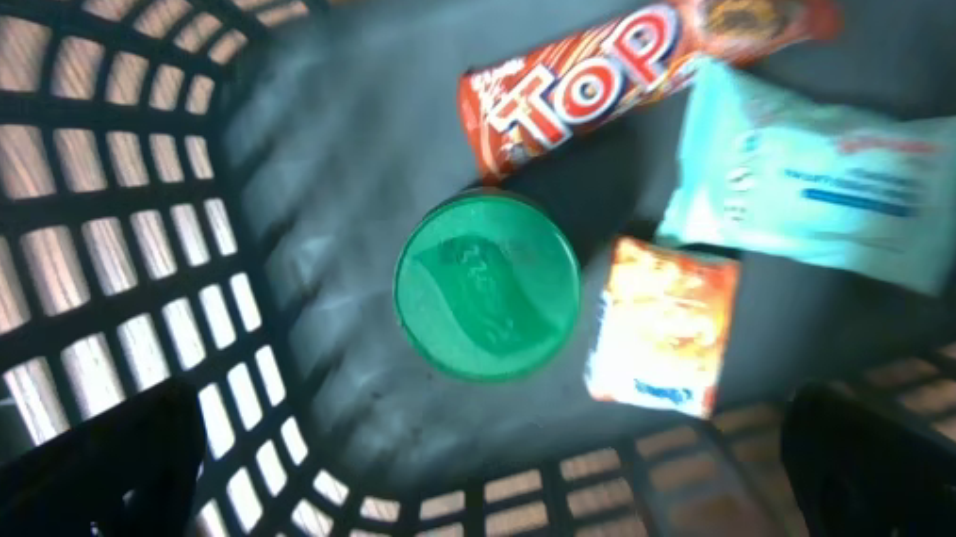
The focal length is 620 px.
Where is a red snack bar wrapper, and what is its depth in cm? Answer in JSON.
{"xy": [757, 8], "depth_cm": 27.1}
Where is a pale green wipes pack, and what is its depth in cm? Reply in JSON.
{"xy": [819, 185], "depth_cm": 26.5}
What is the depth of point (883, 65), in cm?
28.2
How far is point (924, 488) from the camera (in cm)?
6.5
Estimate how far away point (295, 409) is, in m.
0.285
